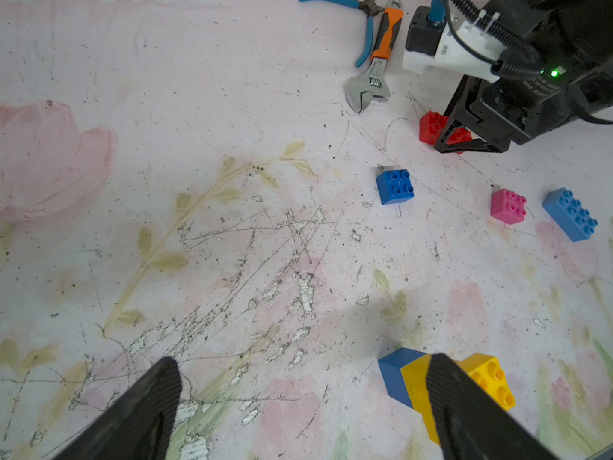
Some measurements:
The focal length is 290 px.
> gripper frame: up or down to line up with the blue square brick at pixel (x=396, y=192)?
Down.
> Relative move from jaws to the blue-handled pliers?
Right by 9.0 cm; up by 14.3 cm; forward by 41.6 cm.
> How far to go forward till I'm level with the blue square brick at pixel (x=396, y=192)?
22.9 cm.
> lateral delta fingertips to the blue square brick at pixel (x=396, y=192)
Right by 10.2 cm.
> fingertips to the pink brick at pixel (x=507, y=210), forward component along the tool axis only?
25.4 cm.
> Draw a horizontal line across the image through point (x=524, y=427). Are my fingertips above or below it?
Above.
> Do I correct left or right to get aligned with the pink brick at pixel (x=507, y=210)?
Right.
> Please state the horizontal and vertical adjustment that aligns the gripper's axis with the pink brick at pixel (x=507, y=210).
Right by 25.2 cm; down by 7.3 cm.
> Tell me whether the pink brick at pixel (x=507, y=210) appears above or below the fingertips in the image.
Above.
